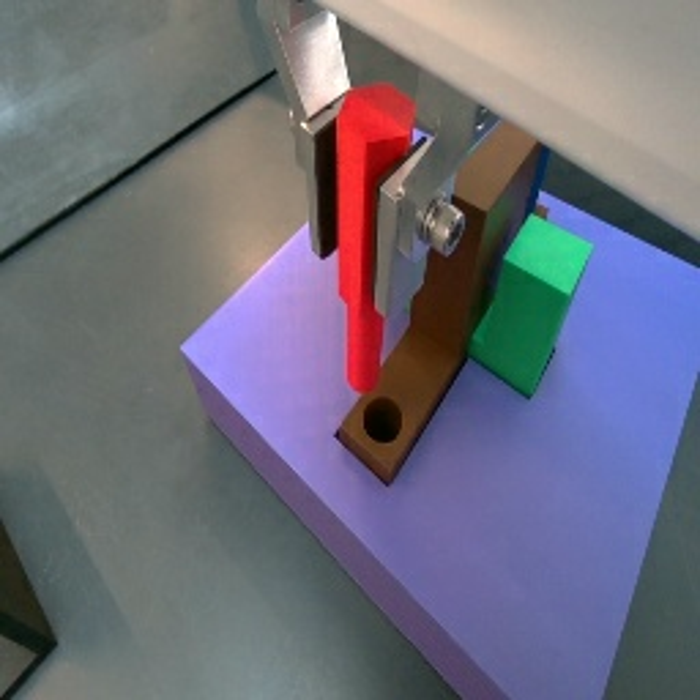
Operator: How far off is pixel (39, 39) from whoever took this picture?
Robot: Maybe 40 cm.
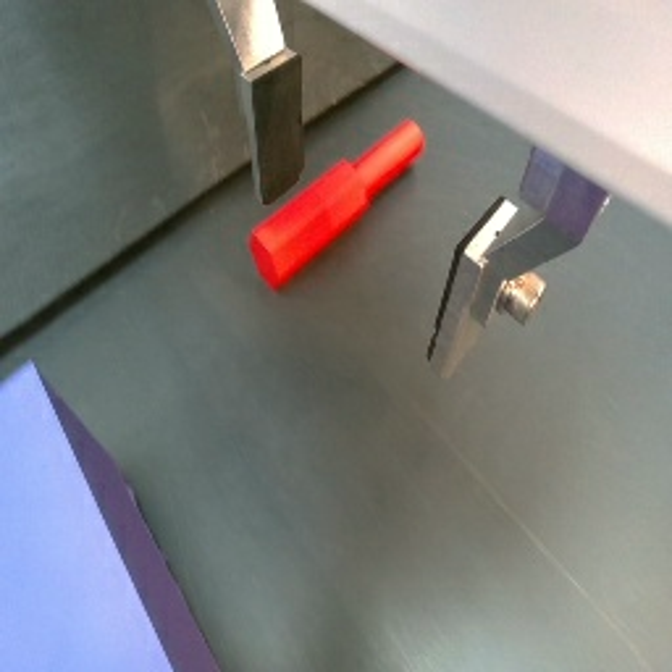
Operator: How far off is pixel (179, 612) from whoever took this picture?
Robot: Maybe 11 cm.
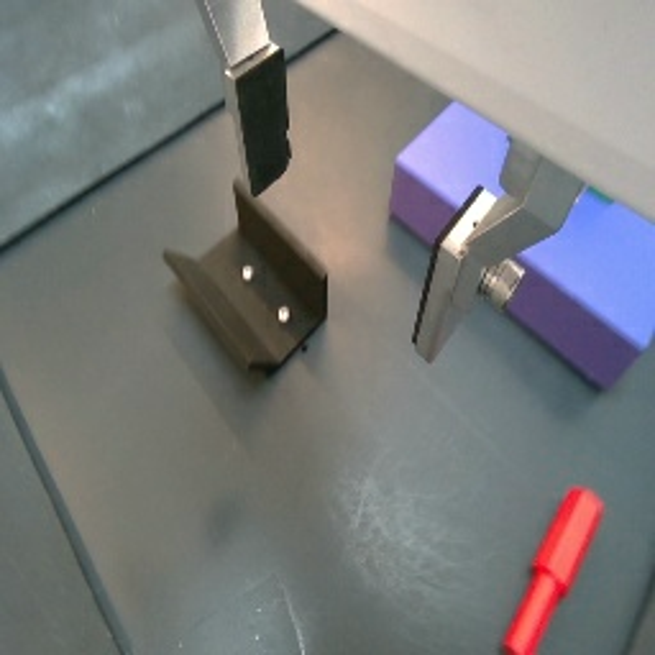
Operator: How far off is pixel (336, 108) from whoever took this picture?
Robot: Maybe 50 cm.
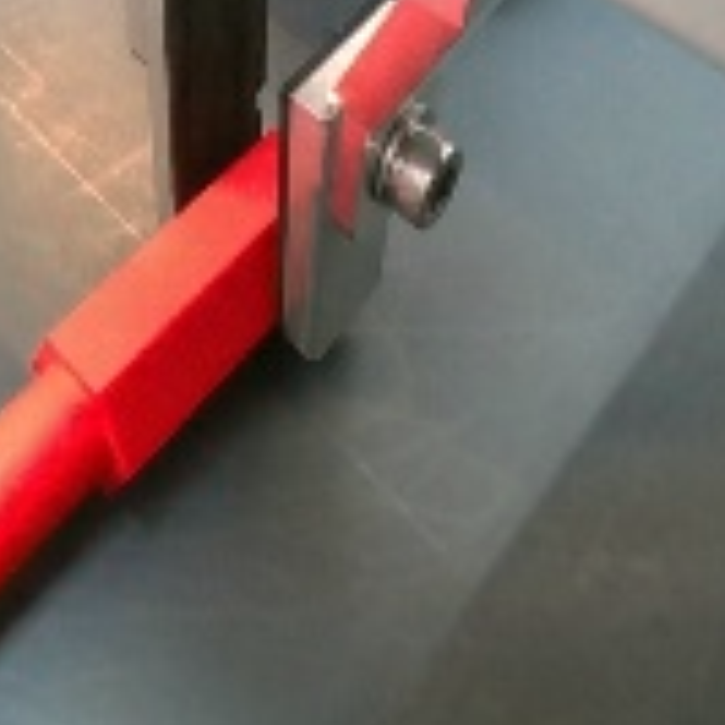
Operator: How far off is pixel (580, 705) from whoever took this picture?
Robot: Maybe 13 cm.
